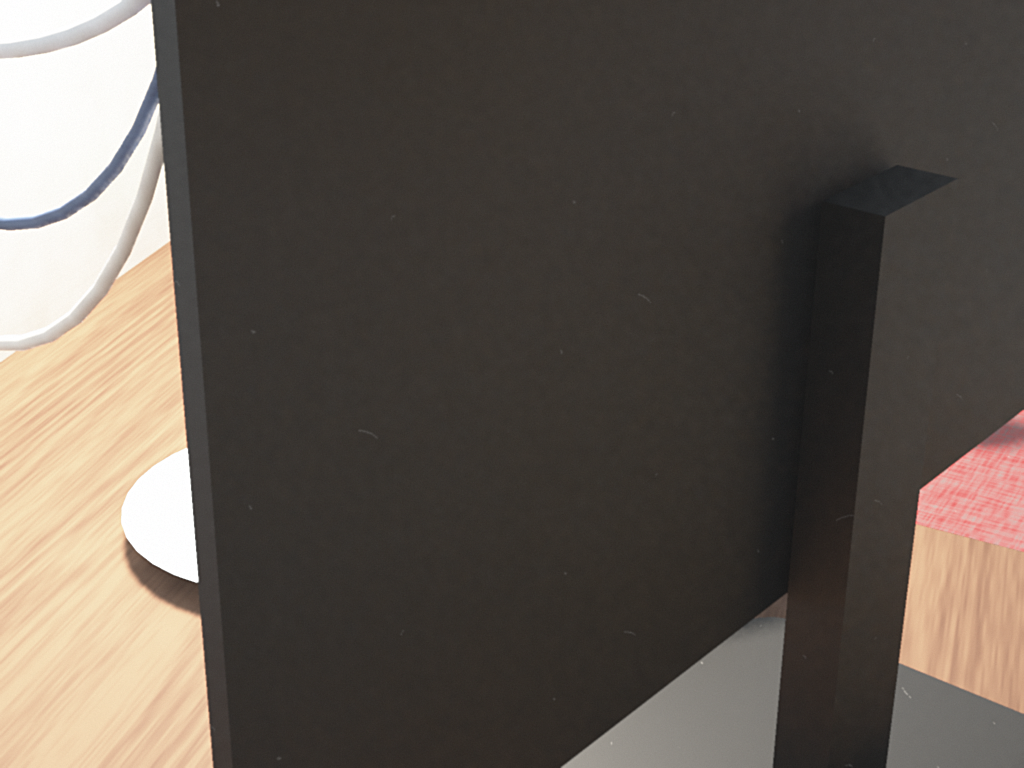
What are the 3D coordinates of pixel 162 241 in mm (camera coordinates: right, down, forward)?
(-275, -112, 1357)

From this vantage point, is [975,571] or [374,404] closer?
[374,404]

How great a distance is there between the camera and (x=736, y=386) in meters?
0.600

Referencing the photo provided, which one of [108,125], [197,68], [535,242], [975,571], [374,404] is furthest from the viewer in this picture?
[108,125]

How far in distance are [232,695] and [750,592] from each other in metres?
0.270

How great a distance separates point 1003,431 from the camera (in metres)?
1.071

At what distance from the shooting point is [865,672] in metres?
0.696

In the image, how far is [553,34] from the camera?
465mm

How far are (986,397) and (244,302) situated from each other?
478mm

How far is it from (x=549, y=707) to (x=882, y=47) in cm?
26.1

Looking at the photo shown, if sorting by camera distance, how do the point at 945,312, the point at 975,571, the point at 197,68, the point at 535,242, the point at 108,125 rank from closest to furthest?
1. the point at 197,68
2. the point at 535,242
3. the point at 945,312
4. the point at 975,571
5. the point at 108,125

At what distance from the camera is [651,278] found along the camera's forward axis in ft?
1.763

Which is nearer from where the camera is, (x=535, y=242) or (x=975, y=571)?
(x=535, y=242)

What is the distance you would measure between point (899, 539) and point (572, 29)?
11.80 inches

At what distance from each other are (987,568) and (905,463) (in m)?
0.282

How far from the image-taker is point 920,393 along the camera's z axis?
66.0cm

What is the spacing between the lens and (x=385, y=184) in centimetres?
42.9

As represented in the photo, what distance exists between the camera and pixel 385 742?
49.5 centimetres

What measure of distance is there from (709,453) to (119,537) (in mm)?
453

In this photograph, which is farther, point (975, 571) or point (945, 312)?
point (975, 571)

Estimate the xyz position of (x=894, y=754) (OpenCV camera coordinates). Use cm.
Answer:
(16.9, 16.3, 75.9)

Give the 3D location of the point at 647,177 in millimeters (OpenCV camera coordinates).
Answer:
(41, -62, 520)

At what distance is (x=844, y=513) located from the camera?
646mm
